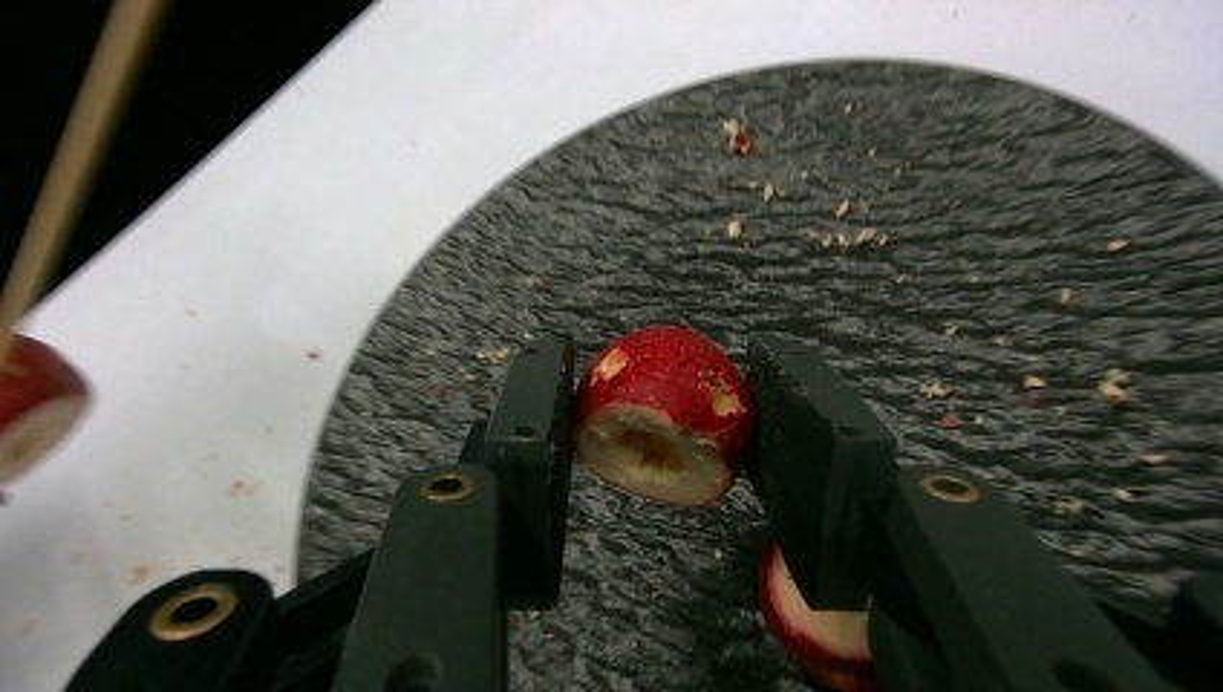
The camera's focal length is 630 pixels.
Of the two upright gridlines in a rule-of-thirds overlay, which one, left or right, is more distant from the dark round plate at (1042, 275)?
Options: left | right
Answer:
left
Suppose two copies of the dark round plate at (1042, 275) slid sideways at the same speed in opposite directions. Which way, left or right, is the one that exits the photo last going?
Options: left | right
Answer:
left
